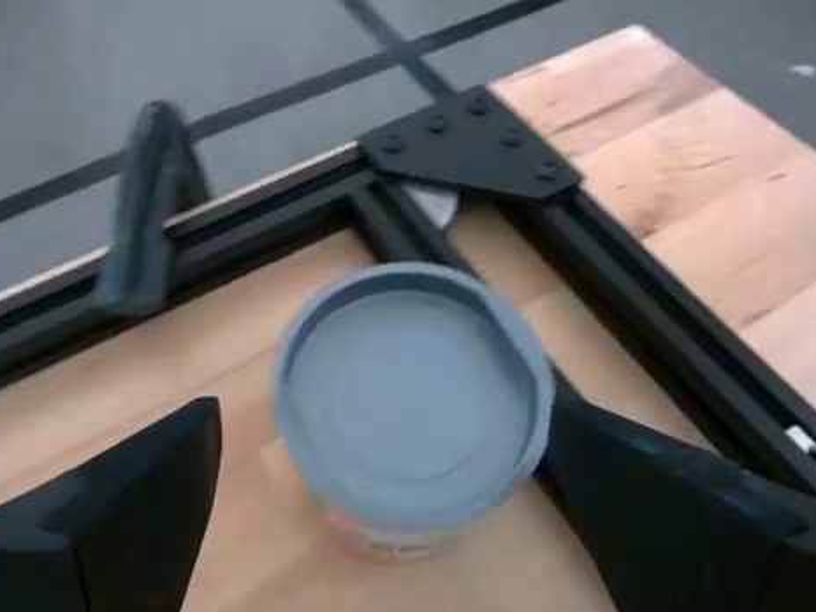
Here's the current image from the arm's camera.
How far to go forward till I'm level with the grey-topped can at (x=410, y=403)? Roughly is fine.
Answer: 3 cm along the approach axis.
